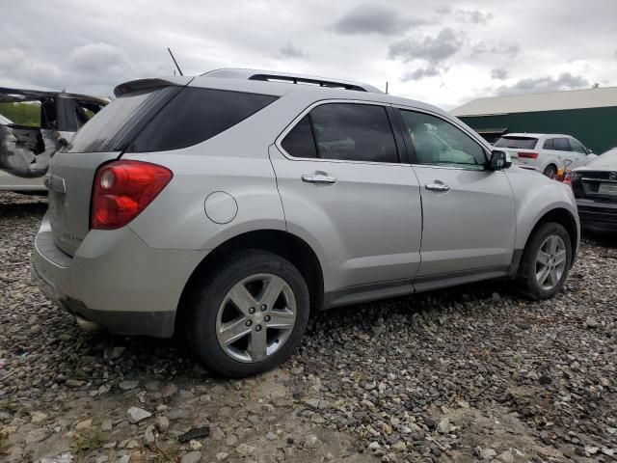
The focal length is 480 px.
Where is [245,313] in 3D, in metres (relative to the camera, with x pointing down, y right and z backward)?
(0.45, -0.34, -2.64)

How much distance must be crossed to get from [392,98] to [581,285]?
2971 mm

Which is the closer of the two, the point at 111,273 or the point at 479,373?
the point at 111,273

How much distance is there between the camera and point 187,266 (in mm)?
2416

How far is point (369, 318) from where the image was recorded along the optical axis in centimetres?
374

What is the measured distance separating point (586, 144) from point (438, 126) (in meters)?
23.4

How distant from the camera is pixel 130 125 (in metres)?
2.52

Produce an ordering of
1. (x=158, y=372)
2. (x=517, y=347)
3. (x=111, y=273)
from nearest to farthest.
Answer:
(x=111, y=273) → (x=158, y=372) → (x=517, y=347)

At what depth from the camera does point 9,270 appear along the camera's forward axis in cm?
463

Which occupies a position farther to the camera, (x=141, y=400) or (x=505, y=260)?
(x=505, y=260)

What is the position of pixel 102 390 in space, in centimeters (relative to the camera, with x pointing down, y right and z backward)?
(86, -111, -262)

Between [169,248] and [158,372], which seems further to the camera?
[158,372]

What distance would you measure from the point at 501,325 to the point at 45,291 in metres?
3.20

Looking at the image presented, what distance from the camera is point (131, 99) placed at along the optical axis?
2775 mm

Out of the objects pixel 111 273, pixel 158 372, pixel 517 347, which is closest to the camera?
pixel 111 273

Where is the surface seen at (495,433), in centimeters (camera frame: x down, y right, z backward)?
(100, 92, -239)

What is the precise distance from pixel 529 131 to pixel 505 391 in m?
25.5

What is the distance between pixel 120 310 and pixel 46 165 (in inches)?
213

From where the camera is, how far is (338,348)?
10.7 feet

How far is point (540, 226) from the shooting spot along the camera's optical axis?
4.27 m

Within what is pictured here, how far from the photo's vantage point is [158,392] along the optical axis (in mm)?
2623

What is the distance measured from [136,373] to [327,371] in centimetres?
111

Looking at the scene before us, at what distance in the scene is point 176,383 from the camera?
2703 mm
